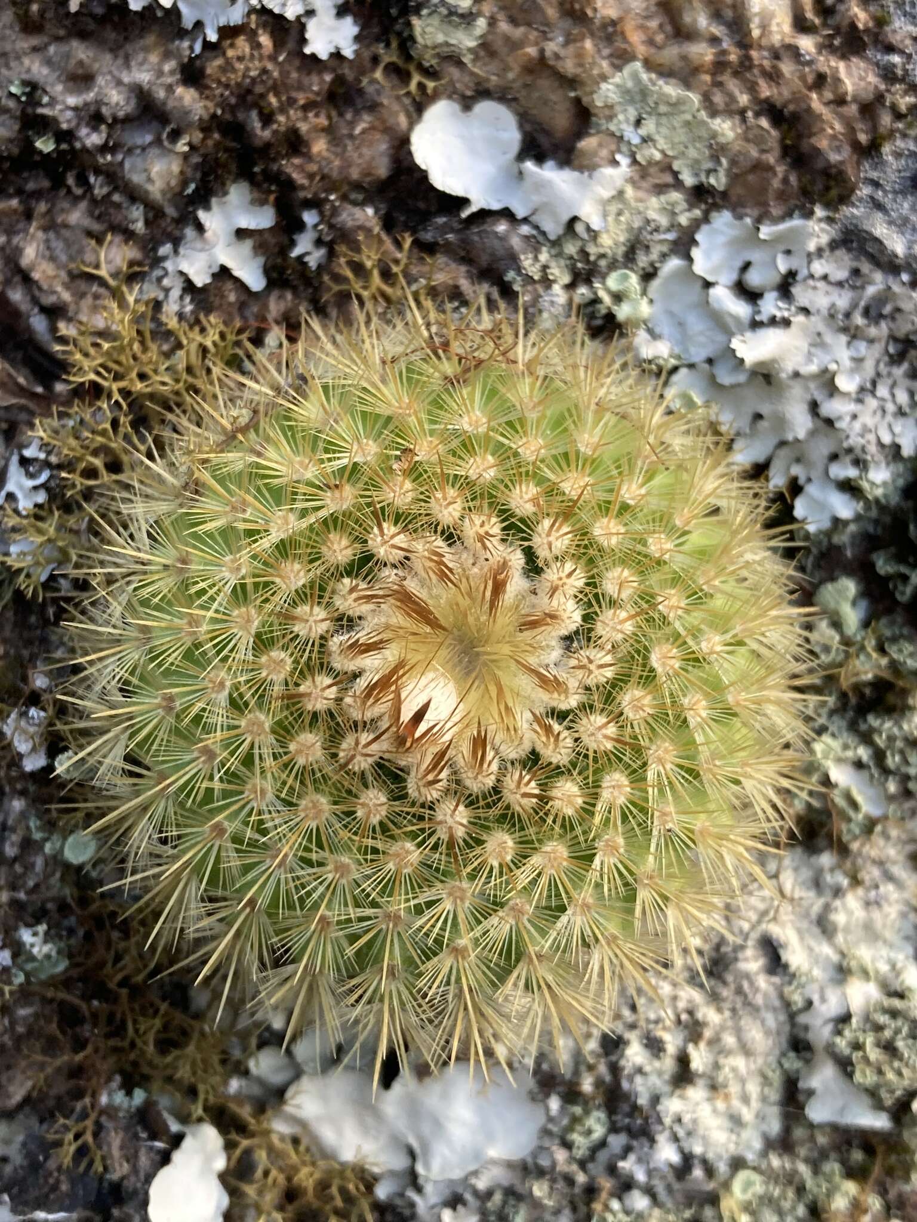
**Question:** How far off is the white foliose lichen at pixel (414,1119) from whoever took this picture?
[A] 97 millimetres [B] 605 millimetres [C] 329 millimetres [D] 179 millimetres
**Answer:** D

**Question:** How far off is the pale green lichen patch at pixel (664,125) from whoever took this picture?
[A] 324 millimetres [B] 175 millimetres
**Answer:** B

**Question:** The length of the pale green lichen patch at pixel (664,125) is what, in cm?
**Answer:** 1.8 centimetres

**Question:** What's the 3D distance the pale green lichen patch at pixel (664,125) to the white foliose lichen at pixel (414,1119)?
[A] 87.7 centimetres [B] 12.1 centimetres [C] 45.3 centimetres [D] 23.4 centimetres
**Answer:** B

